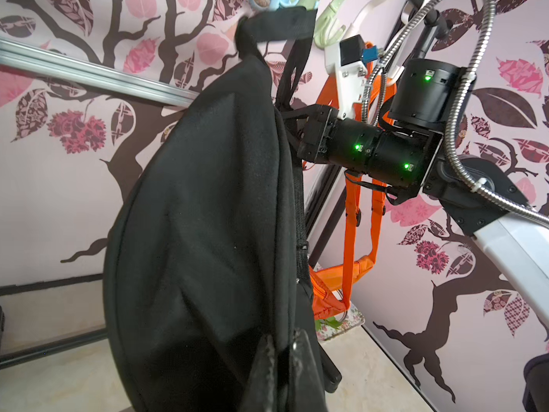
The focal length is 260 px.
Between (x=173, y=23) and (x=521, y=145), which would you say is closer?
(x=173, y=23)

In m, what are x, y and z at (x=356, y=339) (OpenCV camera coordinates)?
(0.237, 0.359, 0.748)

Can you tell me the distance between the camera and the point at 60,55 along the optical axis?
405 millimetres

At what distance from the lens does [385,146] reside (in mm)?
293

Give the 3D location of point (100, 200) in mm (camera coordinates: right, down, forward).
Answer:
(-375, -12, 566)

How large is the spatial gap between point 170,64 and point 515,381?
0.988 m

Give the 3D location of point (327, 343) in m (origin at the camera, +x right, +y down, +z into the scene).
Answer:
(0.143, 0.345, 0.698)

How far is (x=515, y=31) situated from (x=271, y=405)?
34.25 inches

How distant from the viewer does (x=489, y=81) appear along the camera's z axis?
2.038 feet

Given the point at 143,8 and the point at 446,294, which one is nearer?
the point at 143,8

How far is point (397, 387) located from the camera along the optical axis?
0.664 m

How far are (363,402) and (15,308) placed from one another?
732mm

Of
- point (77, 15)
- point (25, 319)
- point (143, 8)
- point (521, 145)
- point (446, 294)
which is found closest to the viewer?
point (77, 15)

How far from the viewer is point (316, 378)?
73mm

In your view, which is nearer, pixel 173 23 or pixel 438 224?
pixel 173 23

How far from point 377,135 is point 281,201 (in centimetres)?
24.5

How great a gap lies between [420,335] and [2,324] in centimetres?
94.8

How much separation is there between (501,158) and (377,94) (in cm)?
45.4

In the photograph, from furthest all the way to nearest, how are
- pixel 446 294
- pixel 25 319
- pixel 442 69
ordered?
pixel 446 294
pixel 25 319
pixel 442 69

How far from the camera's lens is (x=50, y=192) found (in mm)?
503

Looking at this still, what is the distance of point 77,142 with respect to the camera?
0.486m

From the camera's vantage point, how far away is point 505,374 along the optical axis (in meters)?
0.606

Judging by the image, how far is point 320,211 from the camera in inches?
39.47
